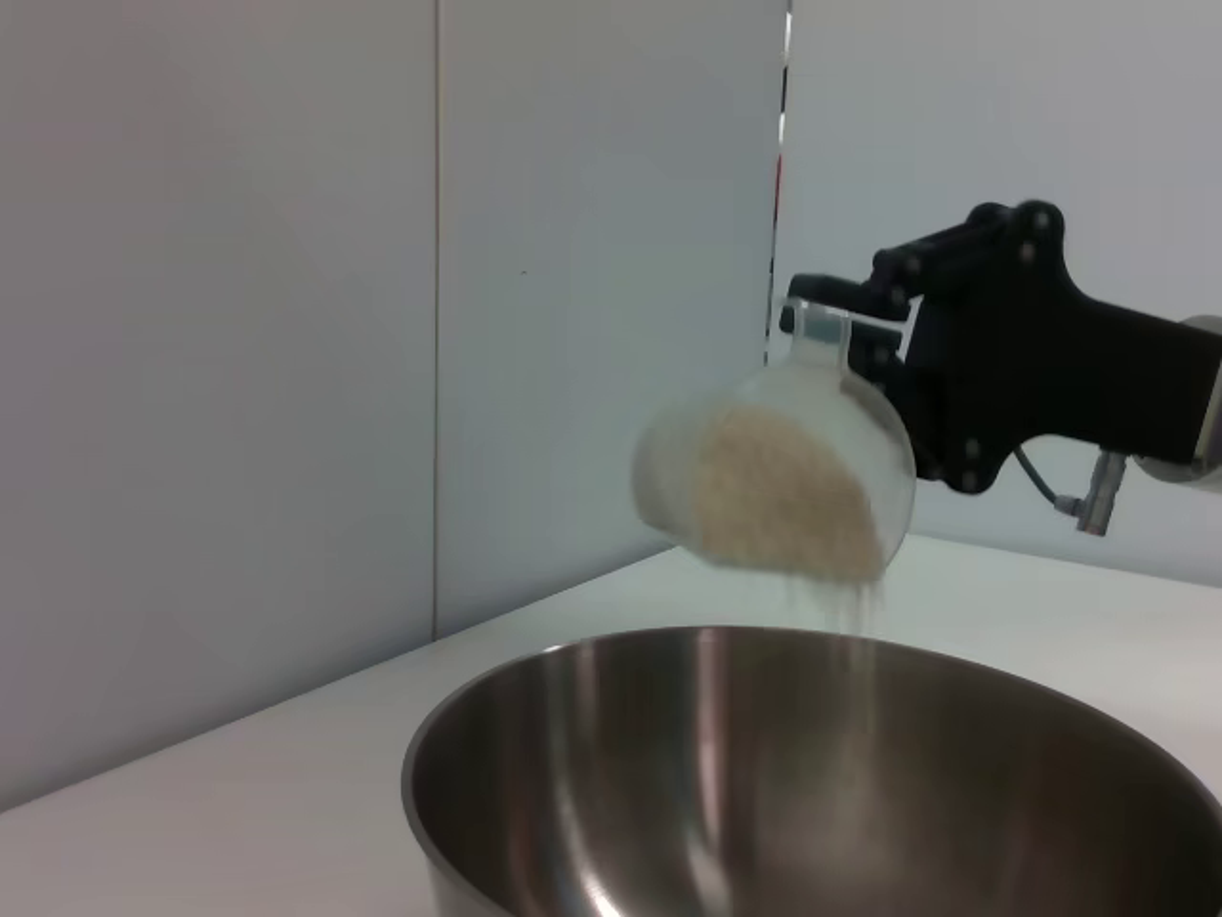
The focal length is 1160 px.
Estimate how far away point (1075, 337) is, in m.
0.404
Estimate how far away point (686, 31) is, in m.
0.799
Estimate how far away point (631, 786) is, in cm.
41.7
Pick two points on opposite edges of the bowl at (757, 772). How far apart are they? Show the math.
Actual span ≈ 22.2 cm
Edges: (403, 771), (1186, 771)
Span in the image = 1186 - 403 = 783 px
